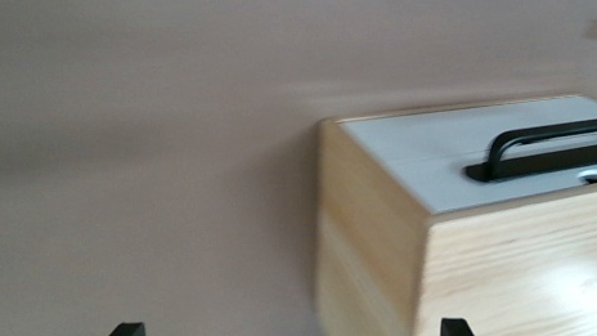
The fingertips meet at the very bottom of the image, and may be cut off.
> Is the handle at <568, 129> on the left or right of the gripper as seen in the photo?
It's right for the handle at <568, 129>.
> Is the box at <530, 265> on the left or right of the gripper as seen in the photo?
It's right for the box at <530, 265>.
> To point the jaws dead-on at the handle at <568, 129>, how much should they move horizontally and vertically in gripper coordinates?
Shift 21.1 centimeters to the right and 5.1 centimeters up.
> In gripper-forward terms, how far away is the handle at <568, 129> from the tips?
About 25.7 centimeters, forward only.
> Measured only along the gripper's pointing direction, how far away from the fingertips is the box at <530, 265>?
Still 21.3 centimeters.
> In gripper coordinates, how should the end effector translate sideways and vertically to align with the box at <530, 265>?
In the end effector's frame, pointing the fingers straight at the box at <530, 265> calls for a shift of 16.6 centimeters to the right and 5.1 centimeters down.
